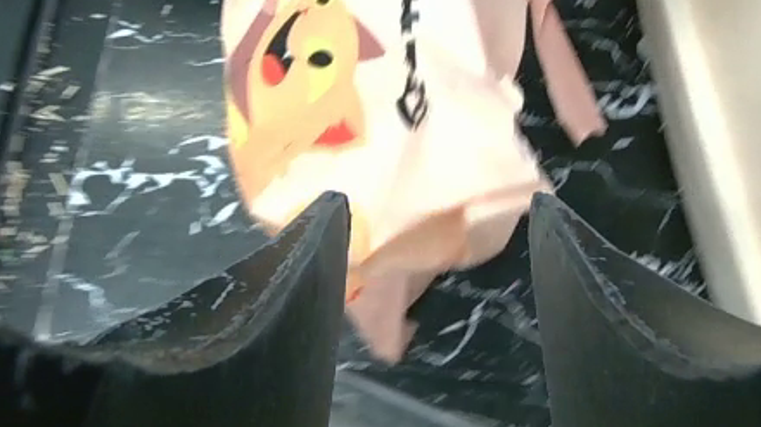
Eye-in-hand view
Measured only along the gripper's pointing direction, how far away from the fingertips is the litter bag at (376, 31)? That'd be 0.104 meters.
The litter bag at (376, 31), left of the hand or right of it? That's left.
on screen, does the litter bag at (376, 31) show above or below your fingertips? In the shot, the litter bag at (376, 31) is above the fingertips.
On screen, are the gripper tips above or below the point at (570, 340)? In the picture, the gripper tips are above the point at (570, 340).
